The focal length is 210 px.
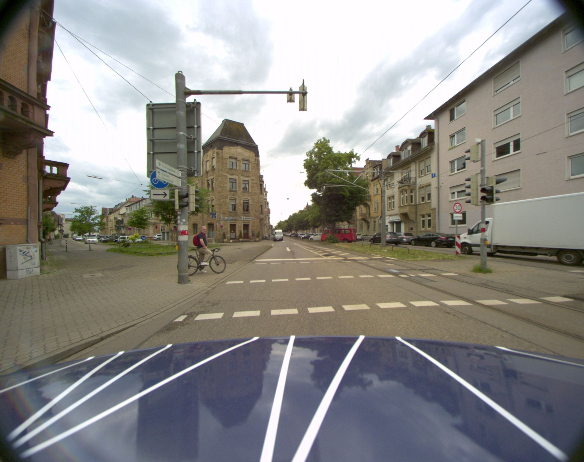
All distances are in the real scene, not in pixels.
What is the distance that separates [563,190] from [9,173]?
1115 inches

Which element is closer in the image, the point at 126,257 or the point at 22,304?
the point at 22,304

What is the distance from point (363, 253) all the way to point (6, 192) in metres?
16.9

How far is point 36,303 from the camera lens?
4700 millimetres

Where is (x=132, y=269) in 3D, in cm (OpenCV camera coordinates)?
(-696, 155, 886)

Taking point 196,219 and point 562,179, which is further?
point 196,219

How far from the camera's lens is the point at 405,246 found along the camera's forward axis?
925 inches

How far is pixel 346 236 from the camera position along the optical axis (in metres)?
25.9

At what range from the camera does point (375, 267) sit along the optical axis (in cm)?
955

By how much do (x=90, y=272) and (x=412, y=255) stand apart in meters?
16.8

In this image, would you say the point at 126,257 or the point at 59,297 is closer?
the point at 59,297

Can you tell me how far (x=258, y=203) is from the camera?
36184mm

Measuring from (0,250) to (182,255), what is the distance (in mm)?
7561

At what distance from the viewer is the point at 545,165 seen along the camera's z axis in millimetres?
14839

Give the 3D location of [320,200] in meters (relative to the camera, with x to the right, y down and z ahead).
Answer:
(3.77, -4.45, 28.29)

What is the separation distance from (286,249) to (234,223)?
55.1 feet

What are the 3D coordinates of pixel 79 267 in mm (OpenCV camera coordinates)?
(-9646, 1530, 9268)

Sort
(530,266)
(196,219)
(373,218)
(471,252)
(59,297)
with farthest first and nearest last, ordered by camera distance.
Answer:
(373,218), (196,219), (471,252), (530,266), (59,297)

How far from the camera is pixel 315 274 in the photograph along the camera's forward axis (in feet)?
26.9

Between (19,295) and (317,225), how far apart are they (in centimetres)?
3132

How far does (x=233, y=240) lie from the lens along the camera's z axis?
3429cm

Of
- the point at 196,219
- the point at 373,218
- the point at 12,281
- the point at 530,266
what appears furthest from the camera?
the point at 373,218

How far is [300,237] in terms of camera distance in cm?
5573
